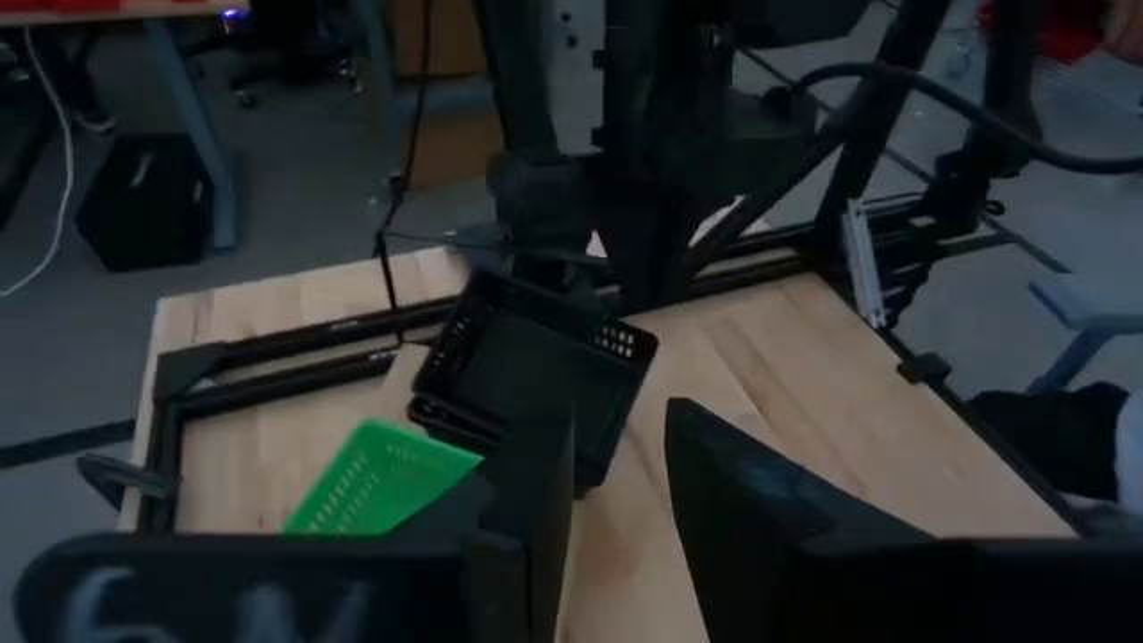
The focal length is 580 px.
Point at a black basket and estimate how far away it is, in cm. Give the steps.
Position in the image: (529, 356)
Edges: (436, 341), (626, 418)
Size in the image = √((626 − 436)² + (418 − 341)²) = 205 px
Actual size ≈ 15.6 cm
Distance = focal length × actual size ÷ size in the image = 580 × 15.6 ÷ 205 = 44.1 cm
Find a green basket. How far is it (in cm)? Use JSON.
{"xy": [390, 472], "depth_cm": 43.3}
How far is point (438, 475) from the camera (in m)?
0.420
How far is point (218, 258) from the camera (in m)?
1.976
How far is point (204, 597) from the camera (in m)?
0.034
